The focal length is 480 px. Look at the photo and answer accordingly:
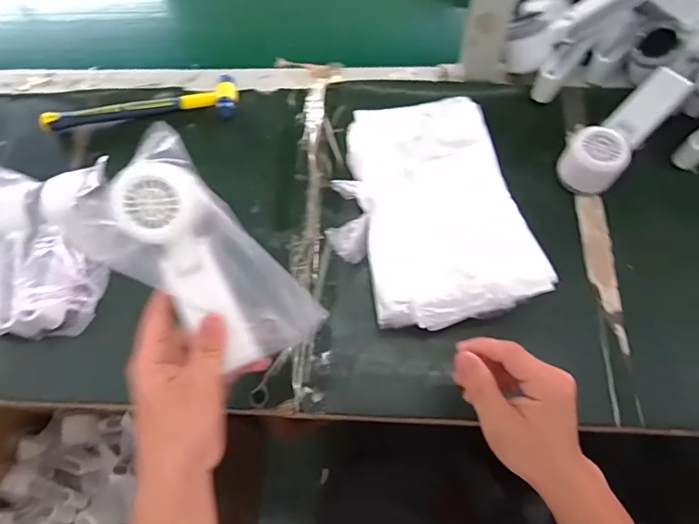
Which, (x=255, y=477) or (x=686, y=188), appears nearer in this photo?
(x=686, y=188)

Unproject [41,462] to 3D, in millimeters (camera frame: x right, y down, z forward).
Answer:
(-519, 339, 809)

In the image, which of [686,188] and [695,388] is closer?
[695,388]

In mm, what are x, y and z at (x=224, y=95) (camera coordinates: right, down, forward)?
(-158, -211, 605)

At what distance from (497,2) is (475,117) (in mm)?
116

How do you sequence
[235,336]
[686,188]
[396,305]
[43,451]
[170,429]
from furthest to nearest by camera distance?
[43,451] > [686,188] > [396,305] > [235,336] > [170,429]

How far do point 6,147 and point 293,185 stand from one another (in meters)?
0.387

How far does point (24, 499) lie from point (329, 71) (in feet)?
2.755

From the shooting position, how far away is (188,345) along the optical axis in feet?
1.189

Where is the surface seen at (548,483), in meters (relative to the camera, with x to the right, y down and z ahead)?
(0.146, 0.163, 0.351)

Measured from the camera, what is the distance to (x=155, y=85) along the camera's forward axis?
641 millimetres

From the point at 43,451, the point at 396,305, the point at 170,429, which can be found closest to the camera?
the point at 170,429

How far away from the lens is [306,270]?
0.525 m

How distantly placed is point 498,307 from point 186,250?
294 millimetres

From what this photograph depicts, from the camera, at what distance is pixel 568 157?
1.713 ft

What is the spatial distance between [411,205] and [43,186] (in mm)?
400

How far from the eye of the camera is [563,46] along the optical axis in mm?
576

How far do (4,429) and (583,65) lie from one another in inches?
41.55

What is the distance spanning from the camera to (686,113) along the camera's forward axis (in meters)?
0.571

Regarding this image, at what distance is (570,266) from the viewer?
0.526m

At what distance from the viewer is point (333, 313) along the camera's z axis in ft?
1.651

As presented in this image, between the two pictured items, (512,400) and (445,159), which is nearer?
(512,400)

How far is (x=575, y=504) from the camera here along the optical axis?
347 millimetres
